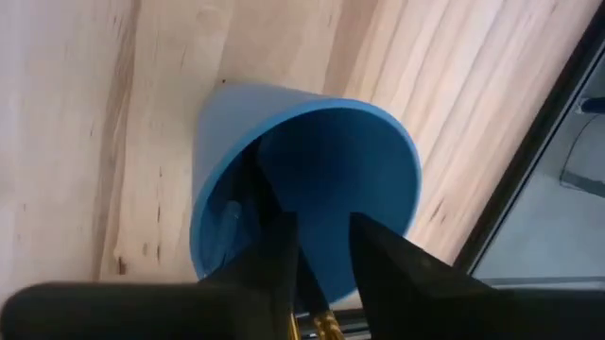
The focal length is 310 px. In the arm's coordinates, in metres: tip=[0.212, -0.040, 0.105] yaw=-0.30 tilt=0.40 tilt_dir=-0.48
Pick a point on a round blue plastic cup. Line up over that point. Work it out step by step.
Round blue plastic cup: at (338, 161)
Spot straight below the gripper: (256, 141)
Error right in the image ≈ 0.026 m
Error up in the image ≈ 0.004 m
Image right, in the arm's axes = (cos(yaw), sin(yaw)) = (cos(-0.30), sin(-0.30)) = (0.955, -0.296)
Image up, in the arm's axes = (-sin(yaw), cos(yaw)) = (0.296, 0.955)
Move = error right × image right + error up × image up = 0.026 × (0.955, -0.296) + 0.004 × (0.296, 0.955) = (0.026, -0.004) m
New position = tip + move = (0.212, -0.040) + (0.026, -0.004) = (0.238, -0.044) m
Distance to move = √(0.026² + (-0.004)²) = 0.026 m
Lined up before moving (within 0.02 m)? 0.026 ≥ 0.02, so no
